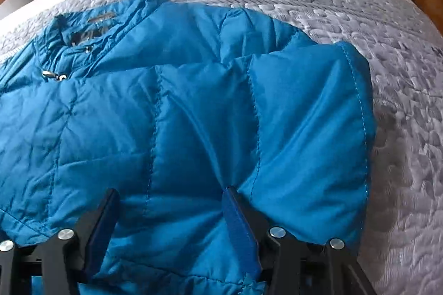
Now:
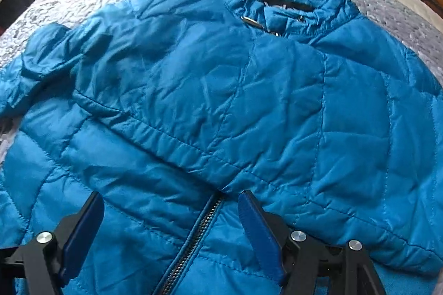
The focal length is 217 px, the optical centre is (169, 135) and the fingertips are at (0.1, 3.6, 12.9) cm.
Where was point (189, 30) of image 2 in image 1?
[1, 105]
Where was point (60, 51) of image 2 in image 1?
out of view
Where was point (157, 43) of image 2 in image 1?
out of view
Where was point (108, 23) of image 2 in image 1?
out of view
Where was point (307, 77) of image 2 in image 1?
[54, 114]
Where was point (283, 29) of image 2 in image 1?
[70, 69]
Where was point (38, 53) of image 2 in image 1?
out of view
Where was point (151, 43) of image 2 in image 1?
out of view
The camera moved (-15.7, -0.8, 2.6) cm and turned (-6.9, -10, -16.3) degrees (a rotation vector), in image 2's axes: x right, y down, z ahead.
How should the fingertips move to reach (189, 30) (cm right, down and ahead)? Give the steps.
Match in image 1: (1, 105)
Lens distortion: too large to triangulate
Depth ≈ 19.0 cm
Right of the camera ≈ 1.9 cm
Down from the camera ≈ -10.1 cm
Offset = (right, down, depth) - fingertips = (1.9, -10.1, 19.0) - (0.1, 3.6, 12.9) = (1.8, -13.7, 6.1) cm
Would closing now pinch that exact spot? no
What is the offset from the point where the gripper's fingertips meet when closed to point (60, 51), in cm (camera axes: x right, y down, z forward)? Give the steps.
Match in image 1: out of view, so can't triangulate
Depth ≈ 22.9 cm
Right of the camera ≈ -13.5 cm
Down from the camera ≈ -10.4 cm
Offset = (right, down, depth) - fingertips = (-13.5, -10.4, 22.9) - (0.1, 3.6, 12.9) = (-13.6, -14.0, 10.0) cm
Would closing now pinch that exact spot? no
